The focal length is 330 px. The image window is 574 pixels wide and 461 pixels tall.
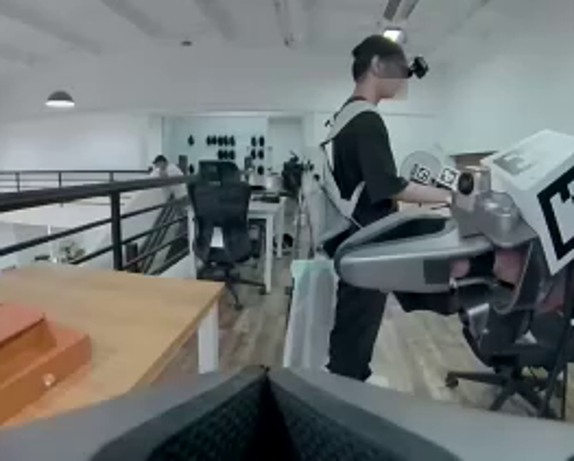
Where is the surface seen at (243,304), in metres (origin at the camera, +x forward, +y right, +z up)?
(2.776, -0.369, -0.639)

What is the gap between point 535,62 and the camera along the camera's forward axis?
288.1 centimetres

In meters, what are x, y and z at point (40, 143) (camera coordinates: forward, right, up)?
(5.404, -4.867, 1.690)

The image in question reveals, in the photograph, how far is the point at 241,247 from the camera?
103.28 inches

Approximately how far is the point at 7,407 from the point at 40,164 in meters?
6.88

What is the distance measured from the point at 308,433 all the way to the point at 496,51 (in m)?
5.01

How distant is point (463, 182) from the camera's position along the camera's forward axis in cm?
24.5

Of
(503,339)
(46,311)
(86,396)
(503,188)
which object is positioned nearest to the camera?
(503,188)

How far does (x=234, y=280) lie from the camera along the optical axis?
2.88 meters

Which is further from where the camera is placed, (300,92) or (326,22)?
(300,92)

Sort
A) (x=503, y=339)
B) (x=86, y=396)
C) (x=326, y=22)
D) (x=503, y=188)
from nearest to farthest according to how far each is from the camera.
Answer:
(x=503, y=188) < (x=503, y=339) < (x=86, y=396) < (x=326, y=22)

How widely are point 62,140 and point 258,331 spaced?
575.3cm

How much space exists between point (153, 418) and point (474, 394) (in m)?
2.13

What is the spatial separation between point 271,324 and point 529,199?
7.865ft

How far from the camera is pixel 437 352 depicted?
6.965ft

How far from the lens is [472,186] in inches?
9.32

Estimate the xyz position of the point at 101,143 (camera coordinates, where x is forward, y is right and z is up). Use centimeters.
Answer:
(561.3, -353.6, 165.1)

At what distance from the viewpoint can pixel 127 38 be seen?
506.6 cm

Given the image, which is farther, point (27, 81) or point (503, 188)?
point (27, 81)

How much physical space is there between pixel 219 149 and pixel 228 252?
3.89m

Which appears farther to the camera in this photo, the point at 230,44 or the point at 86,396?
the point at 230,44

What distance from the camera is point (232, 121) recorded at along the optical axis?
19.417 feet

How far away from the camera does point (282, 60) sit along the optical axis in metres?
5.65
